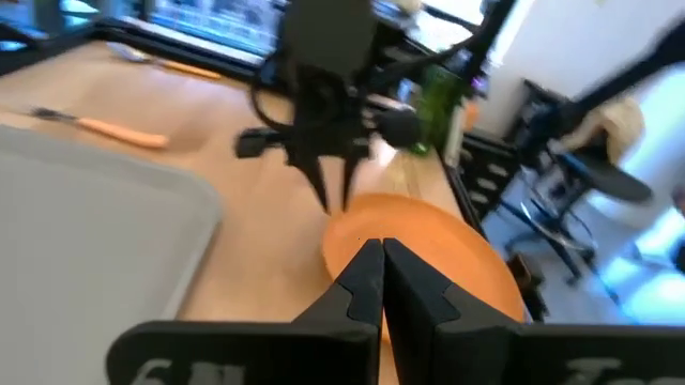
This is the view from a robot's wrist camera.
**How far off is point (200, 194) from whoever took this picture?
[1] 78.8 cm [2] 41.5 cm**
[2] 41.5 cm

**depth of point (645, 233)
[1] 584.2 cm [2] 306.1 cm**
[2] 306.1 cm

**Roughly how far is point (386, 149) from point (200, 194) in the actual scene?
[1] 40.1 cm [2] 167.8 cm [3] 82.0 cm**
[1] 40.1 cm

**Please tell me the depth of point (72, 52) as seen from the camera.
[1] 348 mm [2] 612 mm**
[2] 612 mm

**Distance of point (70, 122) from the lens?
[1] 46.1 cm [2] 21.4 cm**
[1] 46.1 cm

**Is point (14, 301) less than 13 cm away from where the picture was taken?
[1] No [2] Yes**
[1] No

